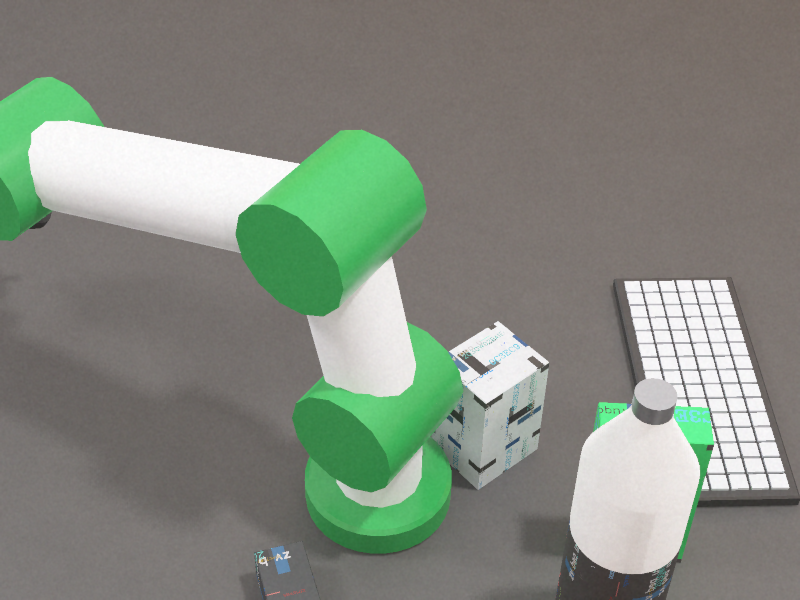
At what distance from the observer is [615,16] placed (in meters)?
1.839

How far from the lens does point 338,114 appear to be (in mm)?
1666

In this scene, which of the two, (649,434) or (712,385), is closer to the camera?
(649,434)

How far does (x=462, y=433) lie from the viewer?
1.217m

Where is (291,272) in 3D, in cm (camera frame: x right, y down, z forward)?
(-8.3, -2.1, 100.7)

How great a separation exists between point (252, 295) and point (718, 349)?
498 mm

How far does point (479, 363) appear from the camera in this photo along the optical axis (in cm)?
119.1

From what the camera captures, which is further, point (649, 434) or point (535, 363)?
point (535, 363)

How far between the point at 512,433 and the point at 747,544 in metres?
0.237

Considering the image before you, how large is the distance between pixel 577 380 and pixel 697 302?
17.2 cm

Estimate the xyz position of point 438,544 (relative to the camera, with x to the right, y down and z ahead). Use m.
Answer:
(0.035, 0.223, 1.200)

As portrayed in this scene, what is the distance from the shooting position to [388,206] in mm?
1007

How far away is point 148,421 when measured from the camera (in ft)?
4.264

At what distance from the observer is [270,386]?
1.335 meters

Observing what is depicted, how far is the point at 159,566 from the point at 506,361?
36.2cm

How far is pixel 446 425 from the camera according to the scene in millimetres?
1235

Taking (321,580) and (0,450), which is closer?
(321,580)
